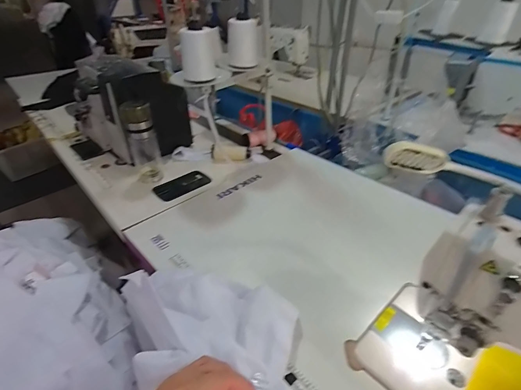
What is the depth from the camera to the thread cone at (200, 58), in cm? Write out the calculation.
Edge pixels: (195, 30), (200, 82)
Physical size across the view ≈ 11.3 cm
Size in the image = √((200 - 195)² + (82 - 30)²) = 52 px
Focal length ≈ 310 px
Depth = focal length · physical size / size in the image = 310 · 11.3 / 52 = 67.4 cm
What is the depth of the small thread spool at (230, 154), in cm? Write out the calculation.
Edge pixels: (211, 154), (249, 154)
Physical size across the view ≈ 10.8 cm
Size in the image = 249 - 211 = 38 px
Depth = focal length · physical size / size in the image = 310 · 10.8 / 38 = 88.1 cm
